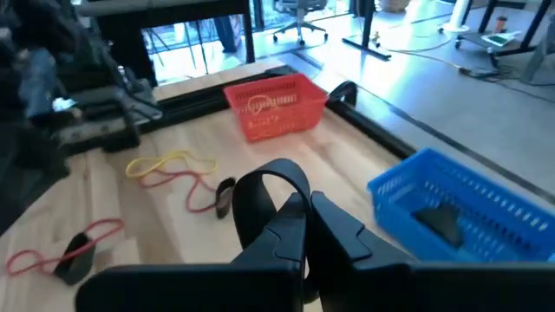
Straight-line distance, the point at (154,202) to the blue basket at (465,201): 0.381 metres.
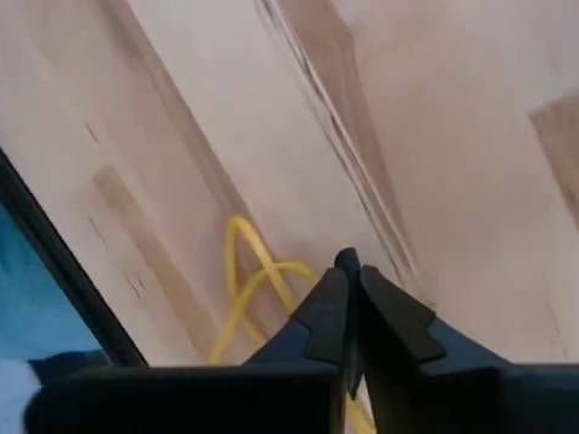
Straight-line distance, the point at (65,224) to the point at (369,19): 0.150 metres.
